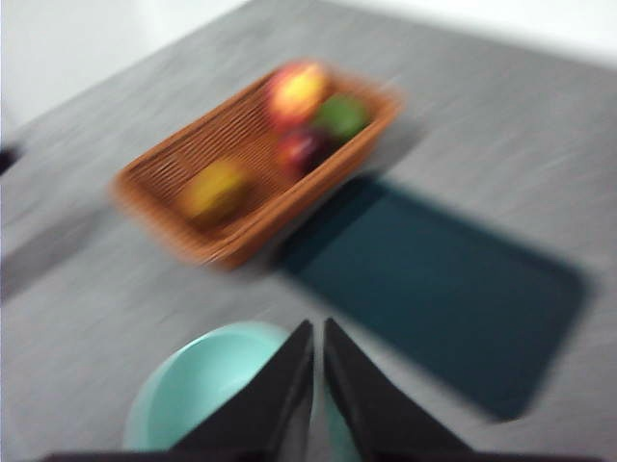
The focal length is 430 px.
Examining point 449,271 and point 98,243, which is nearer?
point 449,271

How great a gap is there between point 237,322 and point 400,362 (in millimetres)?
152

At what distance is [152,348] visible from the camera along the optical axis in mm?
401

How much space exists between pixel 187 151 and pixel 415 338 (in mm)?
337

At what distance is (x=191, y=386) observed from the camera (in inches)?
13.14

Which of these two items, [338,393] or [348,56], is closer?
[338,393]

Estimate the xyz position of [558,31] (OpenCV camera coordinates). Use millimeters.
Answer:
(348, -286, 625)

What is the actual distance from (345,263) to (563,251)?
20.7 centimetres

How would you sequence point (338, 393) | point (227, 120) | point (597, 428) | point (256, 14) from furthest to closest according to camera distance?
point (256, 14) > point (227, 120) > point (597, 428) > point (338, 393)

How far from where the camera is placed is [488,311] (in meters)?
0.381

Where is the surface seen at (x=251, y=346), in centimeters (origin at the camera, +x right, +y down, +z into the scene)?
(-5.1, 9.1, 33.8)

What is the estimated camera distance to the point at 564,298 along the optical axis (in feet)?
1.243

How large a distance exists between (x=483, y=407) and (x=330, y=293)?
15.8 cm

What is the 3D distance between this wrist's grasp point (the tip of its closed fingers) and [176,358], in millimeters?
227

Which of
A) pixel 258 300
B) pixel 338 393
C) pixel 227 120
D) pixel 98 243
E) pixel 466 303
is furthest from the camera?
pixel 227 120

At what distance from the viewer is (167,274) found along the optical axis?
1.494 feet

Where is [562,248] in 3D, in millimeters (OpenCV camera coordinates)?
(236, 18, 419)

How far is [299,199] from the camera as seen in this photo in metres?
0.446

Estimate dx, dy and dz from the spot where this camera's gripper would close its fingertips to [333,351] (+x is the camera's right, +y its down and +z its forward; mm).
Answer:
(3, -2, -23)

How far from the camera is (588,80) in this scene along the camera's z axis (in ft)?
1.924

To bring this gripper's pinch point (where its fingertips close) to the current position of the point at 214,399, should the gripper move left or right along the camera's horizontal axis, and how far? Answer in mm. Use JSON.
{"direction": "left", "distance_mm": 82}

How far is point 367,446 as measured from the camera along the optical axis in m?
0.067

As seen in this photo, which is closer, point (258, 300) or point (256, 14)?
point (258, 300)

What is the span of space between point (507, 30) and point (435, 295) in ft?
1.623

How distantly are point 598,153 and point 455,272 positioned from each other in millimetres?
244

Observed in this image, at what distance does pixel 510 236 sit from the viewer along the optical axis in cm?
43.1

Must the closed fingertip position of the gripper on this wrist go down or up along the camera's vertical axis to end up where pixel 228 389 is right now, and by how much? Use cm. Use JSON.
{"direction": "down", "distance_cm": 9.9}
